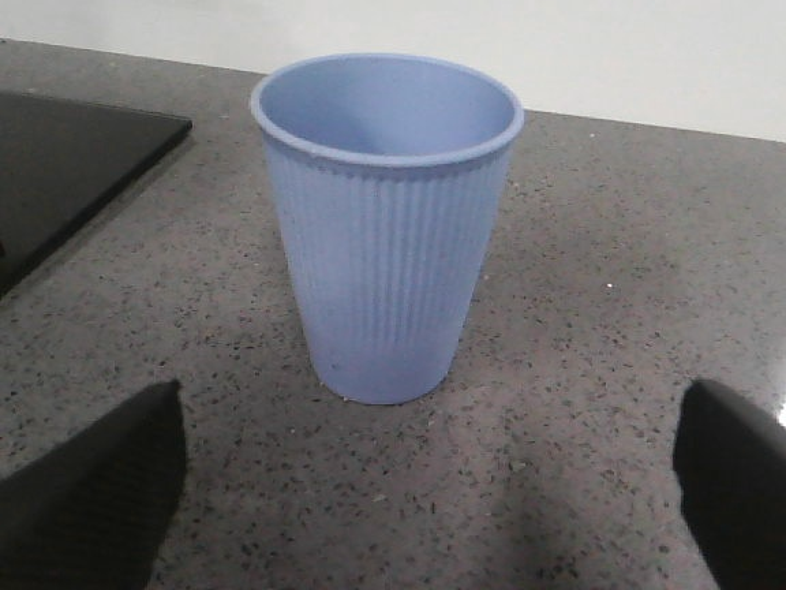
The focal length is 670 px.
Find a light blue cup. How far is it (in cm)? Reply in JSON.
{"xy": [362, 215], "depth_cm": 18.2}
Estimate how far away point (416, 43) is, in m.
0.472
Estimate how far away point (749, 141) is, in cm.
45.3
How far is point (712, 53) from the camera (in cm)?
45.1
